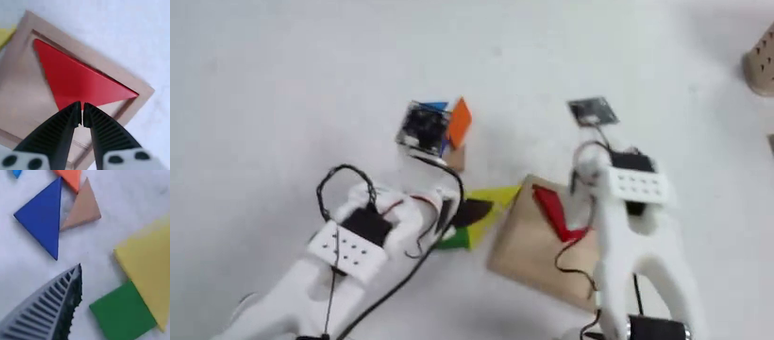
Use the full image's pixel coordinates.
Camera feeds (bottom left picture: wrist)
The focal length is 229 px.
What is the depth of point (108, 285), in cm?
17.2
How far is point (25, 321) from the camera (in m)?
0.087
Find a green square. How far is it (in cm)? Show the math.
Pixel: (123, 315)
Opposite edges: (108, 293), (136, 338)
Span in the image = sqrt((136 - 108)^2 + (338 - 293)^2) = 53 px
Physical span: about 3.6 cm
Distance from the camera = focal length * physical span / span in the image = 229 * 3.6 / 53 = 15.6 cm
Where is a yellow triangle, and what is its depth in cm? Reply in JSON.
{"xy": [156, 256], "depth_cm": 17.7}
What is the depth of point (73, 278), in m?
0.111
